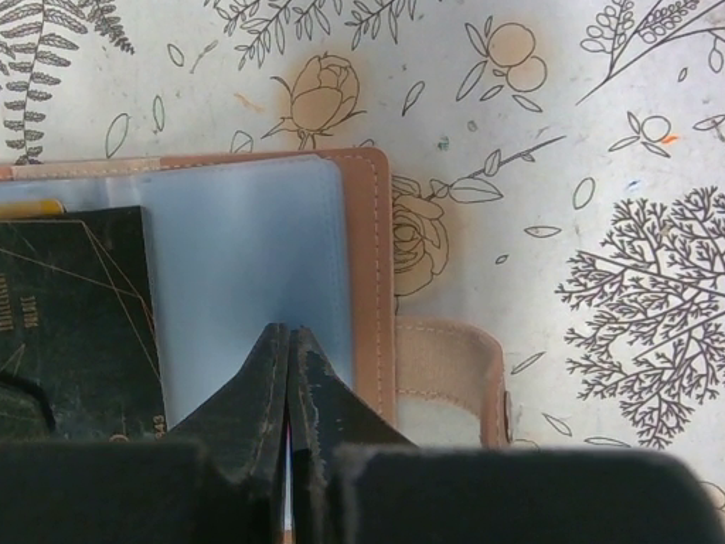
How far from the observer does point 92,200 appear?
150mm

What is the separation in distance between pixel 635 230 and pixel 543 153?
0.027 metres

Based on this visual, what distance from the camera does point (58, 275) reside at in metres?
0.149

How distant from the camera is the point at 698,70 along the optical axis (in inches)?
5.51

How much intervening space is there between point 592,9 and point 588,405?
0.091m

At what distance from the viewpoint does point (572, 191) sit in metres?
0.146

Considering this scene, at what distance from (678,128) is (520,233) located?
0.131 feet

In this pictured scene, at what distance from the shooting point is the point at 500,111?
0.145 metres

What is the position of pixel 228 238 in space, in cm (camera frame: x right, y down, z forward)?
(-3.3, -0.8, 14.9)

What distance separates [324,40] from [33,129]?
0.273 feet

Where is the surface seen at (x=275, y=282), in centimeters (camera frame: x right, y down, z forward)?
(-2.2, 0.3, 15.1)

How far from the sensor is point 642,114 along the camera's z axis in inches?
5.61

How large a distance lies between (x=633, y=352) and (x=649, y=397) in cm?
1.2

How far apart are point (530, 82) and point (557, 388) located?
7.2cm

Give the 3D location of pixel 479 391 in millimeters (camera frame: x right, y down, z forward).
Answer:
(28, 29, 155)

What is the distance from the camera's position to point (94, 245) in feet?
0.490

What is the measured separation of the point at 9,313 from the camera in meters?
0.147

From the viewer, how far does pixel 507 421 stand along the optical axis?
15.6 cm
